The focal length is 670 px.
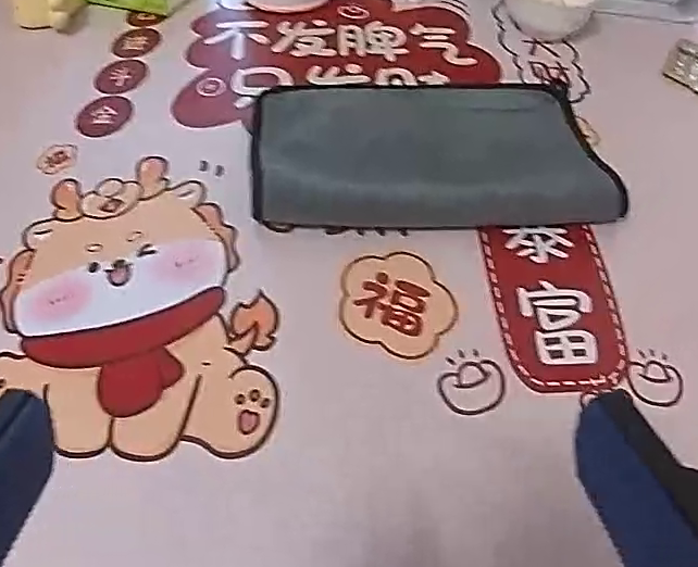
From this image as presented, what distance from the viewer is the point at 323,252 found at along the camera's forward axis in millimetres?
491

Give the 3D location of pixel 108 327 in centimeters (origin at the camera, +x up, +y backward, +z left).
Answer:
(-3.2, -43.8, 16.4)

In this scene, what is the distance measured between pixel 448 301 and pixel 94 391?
0.811 ft

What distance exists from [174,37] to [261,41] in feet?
0.327

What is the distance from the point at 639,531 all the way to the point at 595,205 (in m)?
0.456

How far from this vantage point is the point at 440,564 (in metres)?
0.350

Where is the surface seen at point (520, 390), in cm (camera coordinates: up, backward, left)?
(-7.1, -42.3, -11.1)

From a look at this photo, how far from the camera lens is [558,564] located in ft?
1.146

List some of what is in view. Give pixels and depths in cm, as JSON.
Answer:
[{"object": "grey towel", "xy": [432, 158], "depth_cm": 53.9}, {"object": "pink table", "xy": [312, 543], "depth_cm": 35.5}, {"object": "foil pack", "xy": [695, 71], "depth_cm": 68.3}]

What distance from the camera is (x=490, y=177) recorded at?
1.722 ft

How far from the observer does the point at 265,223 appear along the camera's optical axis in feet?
1.660

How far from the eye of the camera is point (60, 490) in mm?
362

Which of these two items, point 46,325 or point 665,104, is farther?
point 665,104

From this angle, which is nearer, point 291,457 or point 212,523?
point 212,523

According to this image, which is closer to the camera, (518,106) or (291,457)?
(291,457)

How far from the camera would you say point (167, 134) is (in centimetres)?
57.3

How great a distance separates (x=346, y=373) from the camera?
42.6cm

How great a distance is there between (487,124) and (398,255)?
0.572 ft
